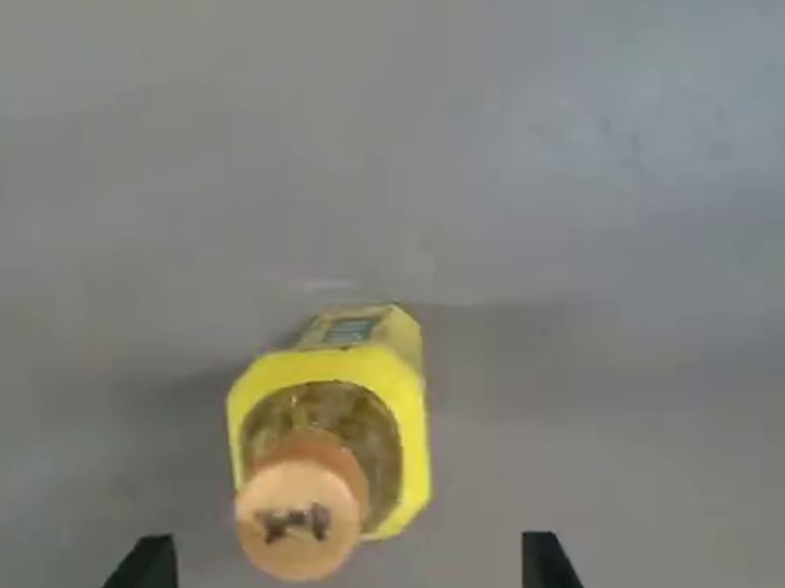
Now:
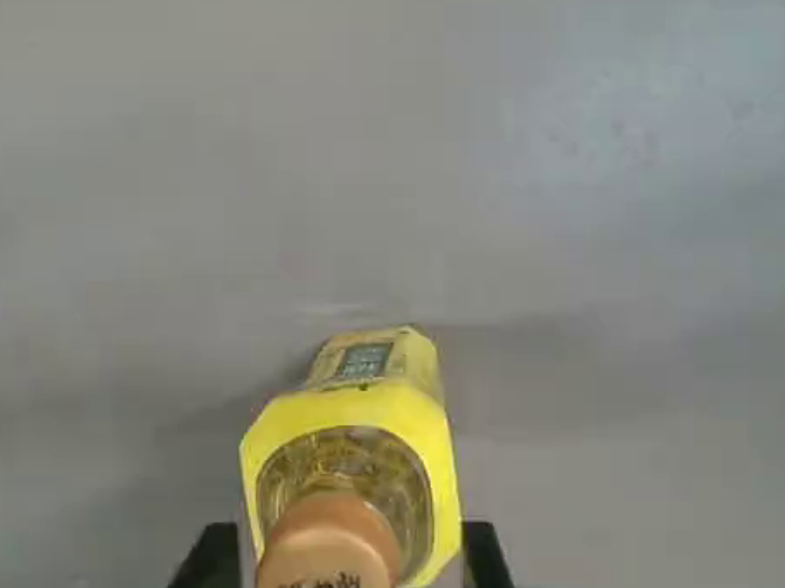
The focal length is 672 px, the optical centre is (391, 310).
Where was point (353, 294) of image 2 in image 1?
[344, 273]
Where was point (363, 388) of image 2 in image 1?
[345, 349]
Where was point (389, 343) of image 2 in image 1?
[375, 317]
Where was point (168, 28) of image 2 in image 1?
[180, 7]
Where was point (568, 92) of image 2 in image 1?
[559, 90]
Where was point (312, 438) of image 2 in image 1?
[294, 390]
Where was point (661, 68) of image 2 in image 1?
[650, 72]
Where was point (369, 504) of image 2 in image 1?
[344, 447]
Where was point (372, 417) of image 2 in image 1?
[352, 375]
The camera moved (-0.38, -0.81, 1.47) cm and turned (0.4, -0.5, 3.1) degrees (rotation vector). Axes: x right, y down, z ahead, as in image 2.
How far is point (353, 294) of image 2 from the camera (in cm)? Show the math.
Match in image 1: (344, 273)
Lens distortion: small
With the camera's turn undone = (344, 273) rotated by (-0.4, 0.5, -3.1) degrees = (348, 280)
Disparity in y = 280 - 294 = -14 px
Pixels from centre = 280 - 310 = -30 px
Depth = (focal length × move down - pixels from centre × move ahead) / disparity = (672 × (-0.81) - (-30) × 1.47) / (-14) = (-544.32 - (-44.1)) / (-14) = -500.22 / (-14) = 35.7 cm
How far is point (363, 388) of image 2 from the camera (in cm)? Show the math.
Match in image 1: (345, 349)
Lens distortion: small
With the camera's turn undone = (345, 349) rotated by (-0.4, 0.5, -3.1) degrees = (353, 356)
Disparity in y = 356 - 388 = -32 px
Pixels from centre = 356 - 310 = 46 px
Depth = (focal length × move down - pixels from centre × move ahead) / disparity = (672 × (-0.81) - 46 × 1.47) / (-32) = (-544.32 - 67.62) / (-32) = -611.94 / (-32) = 19.1 cm
